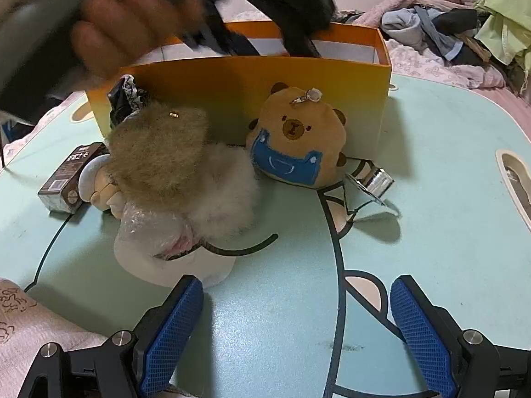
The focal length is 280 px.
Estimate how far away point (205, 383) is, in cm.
9.0
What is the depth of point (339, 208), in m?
0.152
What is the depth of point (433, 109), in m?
0.238
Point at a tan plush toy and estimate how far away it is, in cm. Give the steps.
Pixel: (295, 141)
Edge pixels: (289, 182), (308, 90)
Span in the image = √((308 - 289)² + (182 - 90)²) = 94 px
Physical span ≈ 5.0 cm
Distance from the camera = focal length × physical span / span in the image = 280 × 5.0 / 94 = 14.9 cm
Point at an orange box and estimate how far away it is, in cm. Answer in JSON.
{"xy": [351, 72], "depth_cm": 13.4}
